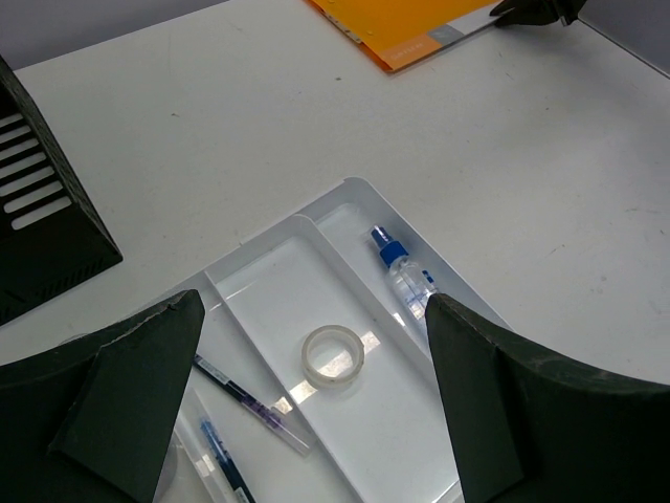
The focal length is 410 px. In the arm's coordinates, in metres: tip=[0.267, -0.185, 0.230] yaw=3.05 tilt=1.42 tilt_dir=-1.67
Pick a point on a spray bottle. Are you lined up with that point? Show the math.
Spray bottle: at (402, 275)
Going straight down, the gripper lands at: (304, 409)
Error right in the image: about 0.087 m
Error up in the image: about 0.118 m
Image right, in the arm's axes = (cos(yaw), sin(yaw)) = (cos(3.05), sin(3.05)) = (-0.996, 0.091)
Image up, in the arm's axes = (-sin(yaw), cos(yaw)) = (-0.091, -0.996)
Move = error right * image right + error up * image up = 0.087 * (-0.996, 0.091) + 0.118 * (-0.091, -0.996) = (-0.097, -0.110) m
Target = tip + move = (0.267, -0.185) + (-0.097, -0.110) = (0.170, -0.295) m
Length of the move = sqrt((-0.097)^2 + (-0.110)^2) = 0.147 m
Lined up (within 0.02 m)? 0.147 >= 0.02, so no
